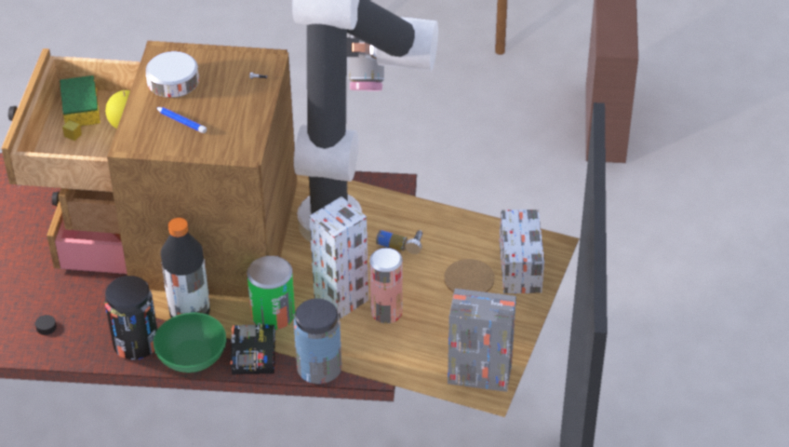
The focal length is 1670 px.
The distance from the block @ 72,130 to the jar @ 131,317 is 0.35 m.
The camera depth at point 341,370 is 2.72 m.
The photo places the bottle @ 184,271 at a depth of 2.71 m.
